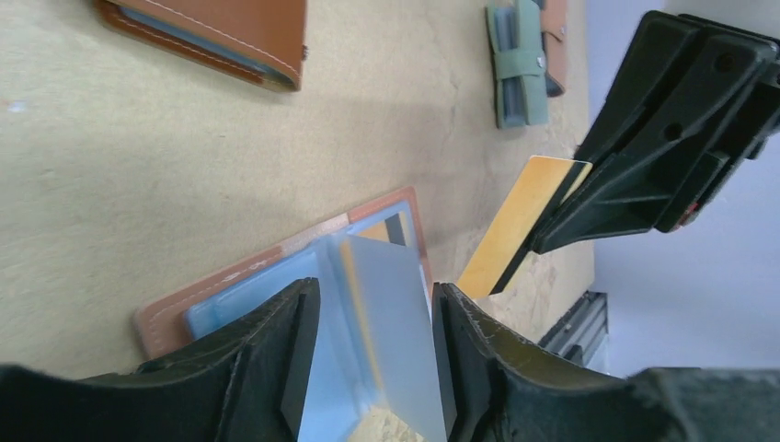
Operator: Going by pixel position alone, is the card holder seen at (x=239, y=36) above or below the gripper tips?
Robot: The card holder seen at (x=239, y=36) appears above the gripper tips in the picture.
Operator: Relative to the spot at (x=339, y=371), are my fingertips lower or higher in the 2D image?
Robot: In the 2D image, the fingertips appear higher than the spot at (x=339, y=371).
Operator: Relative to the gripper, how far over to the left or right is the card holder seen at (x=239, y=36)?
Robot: Probably 4.7 centimetres to the left.
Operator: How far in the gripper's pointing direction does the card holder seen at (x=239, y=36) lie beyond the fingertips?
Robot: 6.0 centimetres ahead.
